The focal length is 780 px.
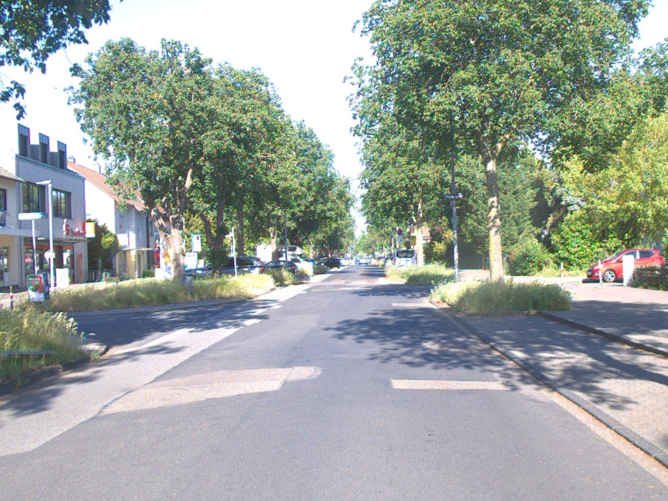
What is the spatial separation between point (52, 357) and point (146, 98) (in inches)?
771

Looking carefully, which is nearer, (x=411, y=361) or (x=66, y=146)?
(x=411, y=361)

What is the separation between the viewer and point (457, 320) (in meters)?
19.0

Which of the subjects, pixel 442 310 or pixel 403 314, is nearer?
pixel 403 314

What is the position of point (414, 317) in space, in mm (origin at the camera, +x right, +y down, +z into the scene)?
(2046, 1604, 19665)

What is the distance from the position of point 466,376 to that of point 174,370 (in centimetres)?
426

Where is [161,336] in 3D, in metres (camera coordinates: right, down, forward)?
(-3.79, 1.80, 17.52)

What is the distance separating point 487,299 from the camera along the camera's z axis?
20.2 m

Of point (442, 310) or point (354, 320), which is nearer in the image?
point (354, 320)

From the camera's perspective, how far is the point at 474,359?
38.7ft

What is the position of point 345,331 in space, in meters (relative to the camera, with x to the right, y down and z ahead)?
(0.23, 1.59, 16.17)

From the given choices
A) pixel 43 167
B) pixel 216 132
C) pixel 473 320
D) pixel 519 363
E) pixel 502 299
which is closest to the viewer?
pixel 519 363

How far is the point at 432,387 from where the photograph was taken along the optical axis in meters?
9.32

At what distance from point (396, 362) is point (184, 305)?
1792cm

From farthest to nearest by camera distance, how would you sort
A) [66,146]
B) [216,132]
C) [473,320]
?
[66,146] > [216,132] > [473,320]

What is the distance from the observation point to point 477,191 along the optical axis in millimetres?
51113

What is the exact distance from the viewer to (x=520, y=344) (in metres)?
13.3

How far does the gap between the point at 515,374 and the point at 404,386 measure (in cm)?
180

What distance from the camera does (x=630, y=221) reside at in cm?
4151

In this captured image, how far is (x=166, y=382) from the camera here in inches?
413

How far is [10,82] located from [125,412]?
777cm

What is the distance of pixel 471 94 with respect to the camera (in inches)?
800

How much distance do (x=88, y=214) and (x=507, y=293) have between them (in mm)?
55588
